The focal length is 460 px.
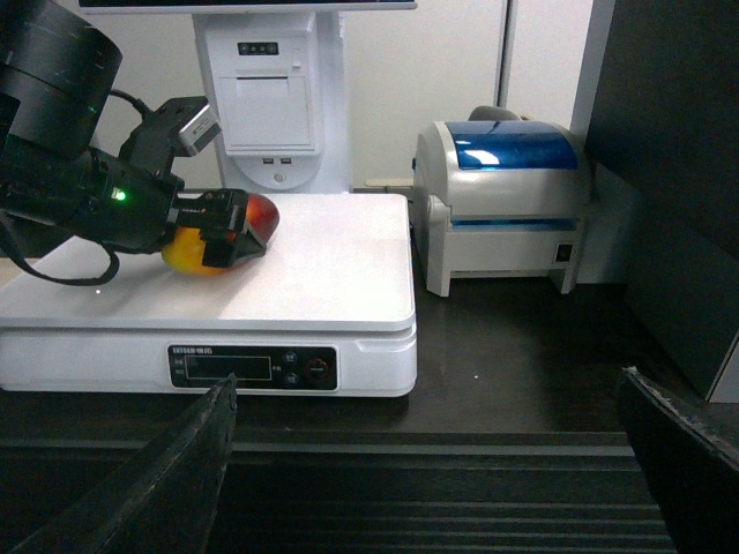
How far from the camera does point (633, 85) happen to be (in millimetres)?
406

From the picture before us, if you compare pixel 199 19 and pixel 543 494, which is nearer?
pixel 543 494

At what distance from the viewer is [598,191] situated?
49.2 cm

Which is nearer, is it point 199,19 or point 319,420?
point 319,420

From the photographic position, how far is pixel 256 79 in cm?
56.0

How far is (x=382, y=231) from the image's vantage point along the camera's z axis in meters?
0.494

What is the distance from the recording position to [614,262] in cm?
54.1

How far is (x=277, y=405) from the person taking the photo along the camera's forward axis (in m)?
0.389

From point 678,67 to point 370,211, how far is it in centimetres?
31.2

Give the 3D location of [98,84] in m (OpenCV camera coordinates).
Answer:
(-0.150, -0.110, 0.251)

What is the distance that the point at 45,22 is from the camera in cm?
23.0

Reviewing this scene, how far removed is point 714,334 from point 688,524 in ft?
1.223

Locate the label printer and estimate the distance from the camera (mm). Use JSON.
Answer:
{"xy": [502, 203], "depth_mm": 484}

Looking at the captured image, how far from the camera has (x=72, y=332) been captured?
1.186 feet

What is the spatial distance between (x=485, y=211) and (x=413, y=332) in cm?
18.4

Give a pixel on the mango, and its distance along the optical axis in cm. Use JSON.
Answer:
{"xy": [188, 252], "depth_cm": 36.8}

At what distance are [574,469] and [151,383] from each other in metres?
0.352

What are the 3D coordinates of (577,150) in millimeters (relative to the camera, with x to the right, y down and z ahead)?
(208, -144, 487)
